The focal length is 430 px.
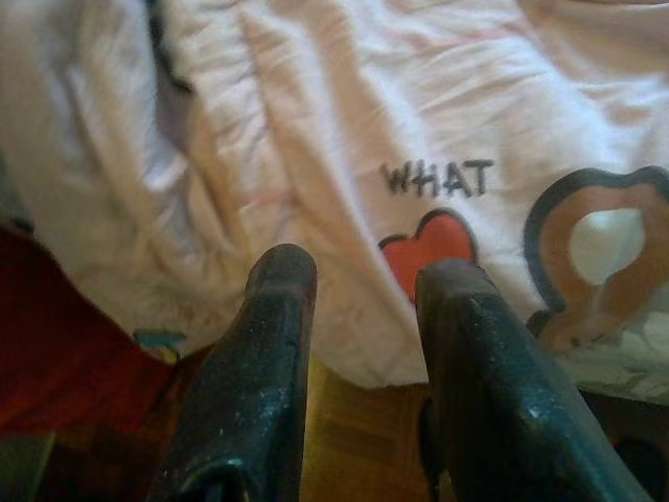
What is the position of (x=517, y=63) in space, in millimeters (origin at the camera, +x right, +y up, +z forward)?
(112, 116, 260)

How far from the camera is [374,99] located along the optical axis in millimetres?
260

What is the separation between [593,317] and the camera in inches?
9.54

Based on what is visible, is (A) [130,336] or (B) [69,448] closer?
(A) [130,336]

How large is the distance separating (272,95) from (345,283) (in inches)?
5.06

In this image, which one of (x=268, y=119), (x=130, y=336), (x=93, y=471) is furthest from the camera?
(x=93, y=471)

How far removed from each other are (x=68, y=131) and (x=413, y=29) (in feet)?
0.735

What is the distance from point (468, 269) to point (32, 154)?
0.931 feet

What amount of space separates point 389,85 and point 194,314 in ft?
0.854

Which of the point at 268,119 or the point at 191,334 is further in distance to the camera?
the point at 191,334

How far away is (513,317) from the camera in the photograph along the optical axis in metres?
0.069

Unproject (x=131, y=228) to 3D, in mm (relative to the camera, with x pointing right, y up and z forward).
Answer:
(-142, 15, 291)

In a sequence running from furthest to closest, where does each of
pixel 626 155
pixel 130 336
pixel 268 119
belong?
1. pixel 130 336
2. pixel 268 119
3. pixel 626 155

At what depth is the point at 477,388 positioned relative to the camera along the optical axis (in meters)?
0.062

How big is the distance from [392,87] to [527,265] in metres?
0.133

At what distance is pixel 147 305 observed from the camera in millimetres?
371

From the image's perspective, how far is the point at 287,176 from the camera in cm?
26.6

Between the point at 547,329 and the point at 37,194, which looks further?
the point at 37,194

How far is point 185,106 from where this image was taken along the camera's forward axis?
0.896 feet

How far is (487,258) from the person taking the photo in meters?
0.243

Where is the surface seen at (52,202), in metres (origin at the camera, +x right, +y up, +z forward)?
(-0.192, 0.032, 0.286)

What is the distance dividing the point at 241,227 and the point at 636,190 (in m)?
0.227

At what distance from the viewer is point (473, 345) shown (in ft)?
0.215
